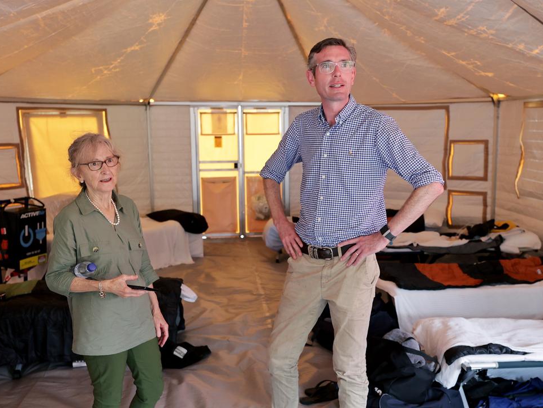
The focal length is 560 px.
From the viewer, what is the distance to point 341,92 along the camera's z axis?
2226 mm

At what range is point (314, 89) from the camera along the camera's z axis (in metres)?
6.75

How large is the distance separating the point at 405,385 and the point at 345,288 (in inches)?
32.7

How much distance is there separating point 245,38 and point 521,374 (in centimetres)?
370

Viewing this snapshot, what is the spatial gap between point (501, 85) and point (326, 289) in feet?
12.6

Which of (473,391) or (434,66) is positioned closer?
(473,391)

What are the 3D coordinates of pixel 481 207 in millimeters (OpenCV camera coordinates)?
(2409, 36, 6331)

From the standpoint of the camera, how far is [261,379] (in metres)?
3.42

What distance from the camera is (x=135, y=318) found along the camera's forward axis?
2198 millimetres

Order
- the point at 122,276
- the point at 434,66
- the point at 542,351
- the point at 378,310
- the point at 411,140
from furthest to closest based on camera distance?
1. the point at 411,140
2. the point at 434,66
3. the point at 378,310
4. the point at 542,351
5. the point at 122,276

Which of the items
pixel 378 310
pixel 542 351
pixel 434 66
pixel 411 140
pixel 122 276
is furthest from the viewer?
pixel 411 140

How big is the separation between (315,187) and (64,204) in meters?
4.27

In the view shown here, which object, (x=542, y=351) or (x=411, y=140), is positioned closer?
(x=542, y=351)

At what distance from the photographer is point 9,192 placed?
232 inches

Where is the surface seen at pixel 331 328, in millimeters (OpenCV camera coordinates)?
(406, 848, 3806)

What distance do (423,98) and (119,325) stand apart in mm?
5070

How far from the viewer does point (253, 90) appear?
685cm

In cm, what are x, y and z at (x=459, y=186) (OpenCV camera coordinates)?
(219, -20, 646)

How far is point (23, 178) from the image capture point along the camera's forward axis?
602cm

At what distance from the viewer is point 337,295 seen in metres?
2.28

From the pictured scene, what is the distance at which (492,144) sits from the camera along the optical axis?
617 centimetres

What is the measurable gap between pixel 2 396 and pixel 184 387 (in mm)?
1016

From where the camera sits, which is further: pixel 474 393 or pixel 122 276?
pixel 474 393
